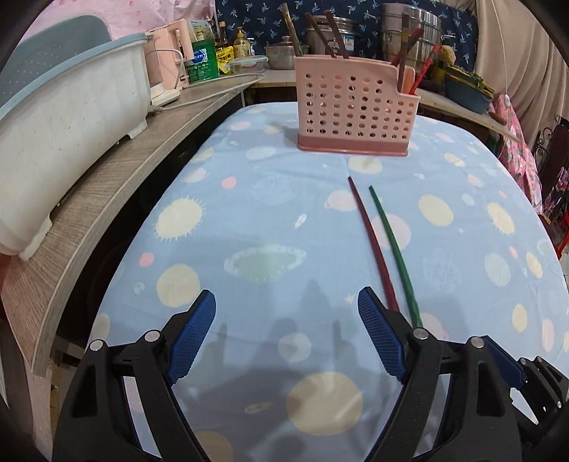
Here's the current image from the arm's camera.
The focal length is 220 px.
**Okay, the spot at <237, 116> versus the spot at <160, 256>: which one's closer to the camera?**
The spot at <160, 256>.

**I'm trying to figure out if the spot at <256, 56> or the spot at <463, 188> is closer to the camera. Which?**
The spot at <463, 188> is nearer.

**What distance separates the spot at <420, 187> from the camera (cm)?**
It's roughly 25.3 cm from the lens.

